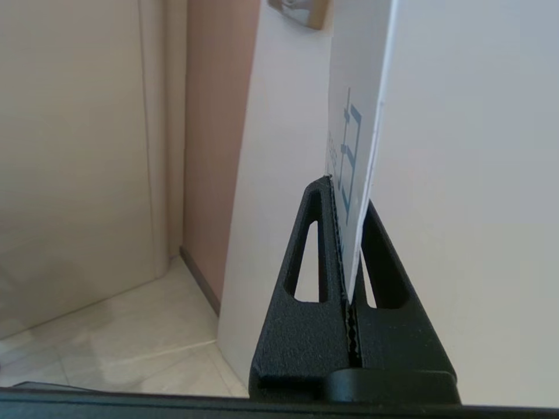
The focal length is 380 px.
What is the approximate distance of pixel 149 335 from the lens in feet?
3.17

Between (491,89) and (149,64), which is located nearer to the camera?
(491,89)

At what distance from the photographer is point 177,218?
104.6 cm

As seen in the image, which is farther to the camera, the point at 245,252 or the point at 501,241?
the point at 245,252

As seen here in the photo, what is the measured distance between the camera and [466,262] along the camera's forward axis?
0.32 m

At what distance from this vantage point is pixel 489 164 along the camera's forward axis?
0.28m

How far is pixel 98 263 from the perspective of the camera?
0.94 metres

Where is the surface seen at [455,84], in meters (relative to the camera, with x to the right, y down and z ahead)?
(0.135, -0.096, 0.278)

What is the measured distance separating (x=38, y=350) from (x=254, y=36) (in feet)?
2.90

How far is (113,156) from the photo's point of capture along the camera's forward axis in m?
0.79

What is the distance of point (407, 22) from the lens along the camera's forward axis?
296mm

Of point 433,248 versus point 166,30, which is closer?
point 433,248

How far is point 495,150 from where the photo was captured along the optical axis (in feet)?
0.88

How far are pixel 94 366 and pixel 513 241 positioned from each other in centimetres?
95.1

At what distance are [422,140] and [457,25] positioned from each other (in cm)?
9.2

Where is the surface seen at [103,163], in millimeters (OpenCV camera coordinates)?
(-364, -94, 783)

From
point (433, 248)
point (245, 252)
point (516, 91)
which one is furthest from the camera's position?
point (245, 252)

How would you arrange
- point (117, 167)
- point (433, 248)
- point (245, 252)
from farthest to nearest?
point (117, 167) → point (245, 252) → point (433, 248)

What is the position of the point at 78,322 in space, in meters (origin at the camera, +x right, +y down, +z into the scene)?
(-0.518, 0.292, 0.972)

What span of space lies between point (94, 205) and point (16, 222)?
14.4 centimetres

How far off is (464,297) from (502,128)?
6.21 inches

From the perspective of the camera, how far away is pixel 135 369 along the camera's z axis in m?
0.90

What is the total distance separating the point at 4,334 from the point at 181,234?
477 millimetres
